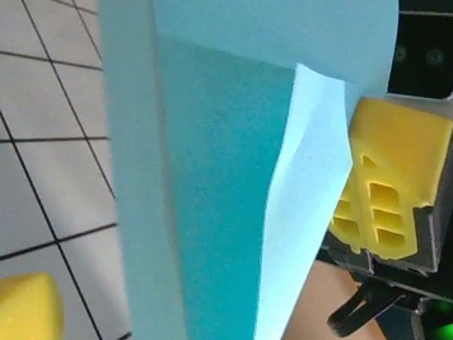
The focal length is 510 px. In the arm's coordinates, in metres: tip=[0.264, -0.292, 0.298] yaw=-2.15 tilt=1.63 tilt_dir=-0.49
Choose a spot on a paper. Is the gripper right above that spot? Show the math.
Paper: pixel (257, 108)
Going straight down, the gripper lands at: (253, 324)
Offset right in the picture: about -0.031 m
Offset up in the picture: about 0.017 m
Picture right, in the arm's axes = (cos(yaw), sin(yaw)) = (cos(-2.15), sin(-2.15)) = (-0.547, -0.837)
Picture up, in the arm's axes = (-sin(yaw), cos(yaw)) = (0.837, -0.547)
Move = offset right * picture right + offset up * picture up = -0.031 * (-0.547, -0.837) + 0.017 * (0.837, -0.547) = (0.031, 0.017) m
New position = tip + move = (0.264, -0.292) + (0.031, 0.017) = (0.295, -0.275) m
Length of the move = sqrt(0.031^2 + 0.017^2) = 0.035 m
Lined up (within 0.02 m)? 0.035 >= 0.02, so no
